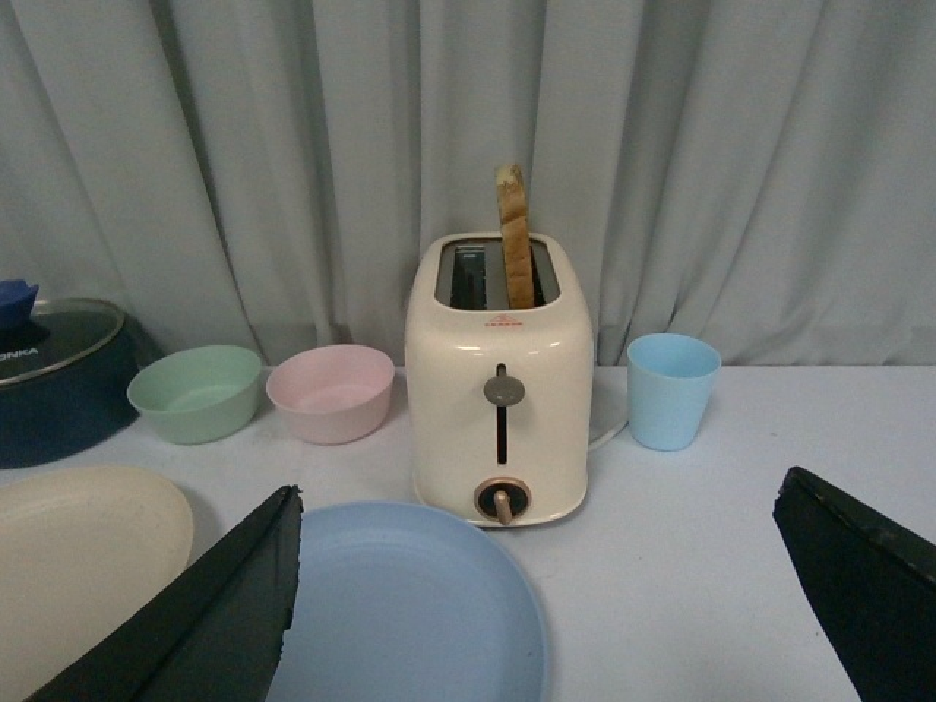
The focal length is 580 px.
Input: Asked which side of the blue cup the toaster is on, which answer would be the truth, right or left?
Output: left
Input: If an object sitting exactly at the photo's centre swapped places with the blue cup, which way would the blue cup move, right or left?
Output: left
